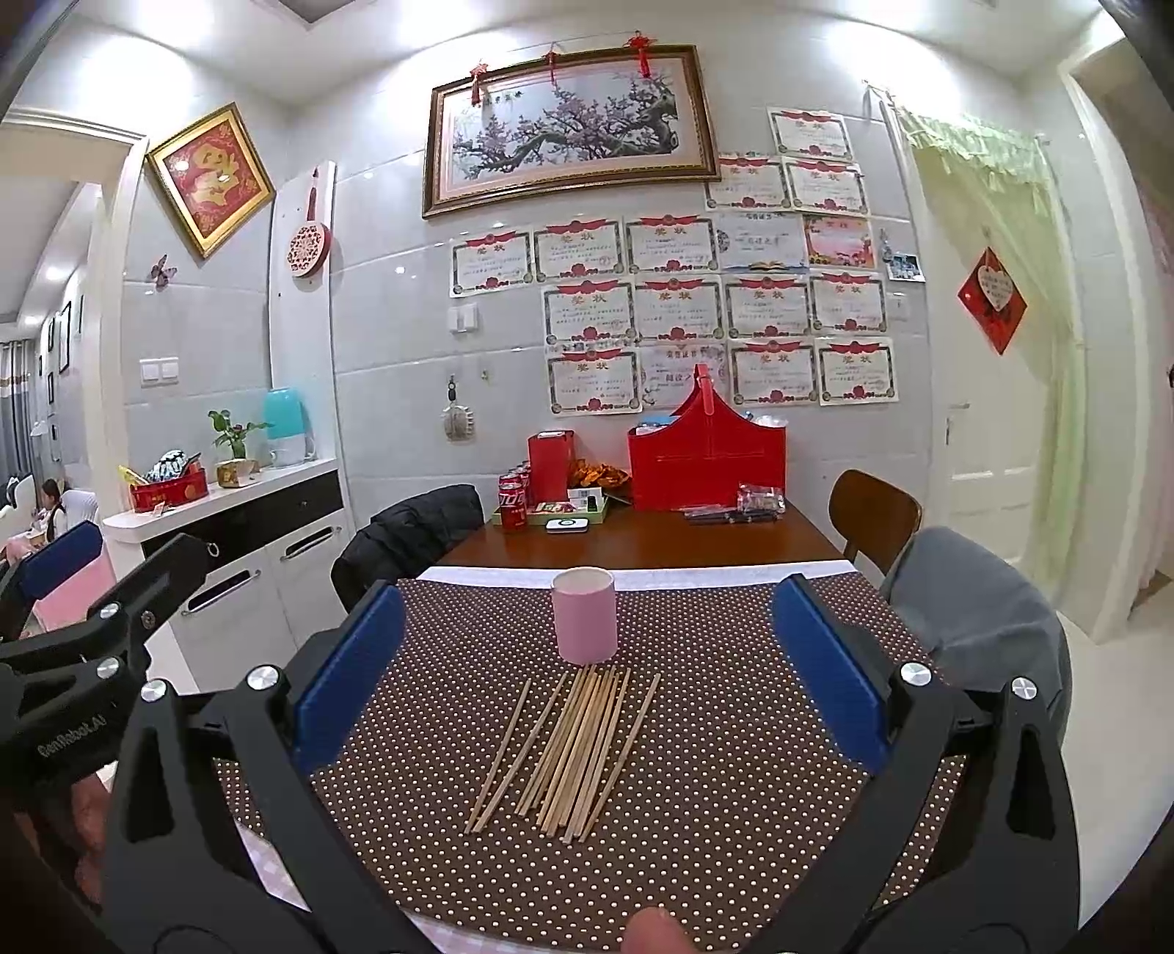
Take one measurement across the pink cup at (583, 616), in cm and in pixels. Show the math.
Physical size ≈ 7.8 cm
Edges: (554, 618), (616, 614)
Size in pixels = sqrt((616 - 554)^2 + (618 - 614)^2) = 62 px
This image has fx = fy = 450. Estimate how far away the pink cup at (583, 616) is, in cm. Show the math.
Distance = focal length * physical size / size in pixels = 450 * 7.8 / 62 = 56.6 cm
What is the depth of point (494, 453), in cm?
143.0
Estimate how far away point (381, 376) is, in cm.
145.2
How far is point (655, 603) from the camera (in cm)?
68.5
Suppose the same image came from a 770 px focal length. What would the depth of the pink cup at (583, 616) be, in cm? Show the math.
Distance = focal length * physical size / size in pixels = 770 * 7.8 / 62 = 96.9 cm
